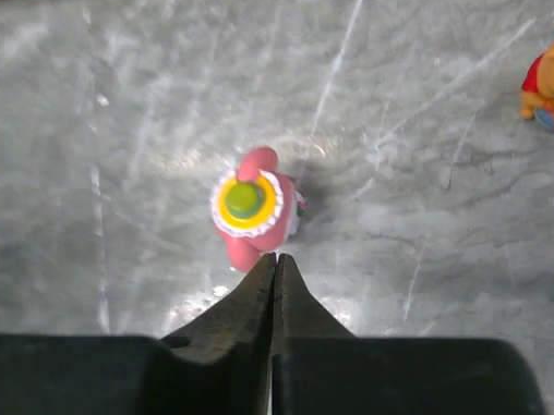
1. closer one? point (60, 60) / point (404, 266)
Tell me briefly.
Looks like point (404, 266).
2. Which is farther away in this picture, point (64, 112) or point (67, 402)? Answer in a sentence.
That's point (64, 112).
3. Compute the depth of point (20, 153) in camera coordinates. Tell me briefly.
Looks like 302 millimetres.
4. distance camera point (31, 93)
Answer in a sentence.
I'd say 297 millimetres.
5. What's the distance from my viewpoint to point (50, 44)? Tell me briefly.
290 millimetres or so.
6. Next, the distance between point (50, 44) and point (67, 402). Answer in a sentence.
They're about 317 millimetres apart.
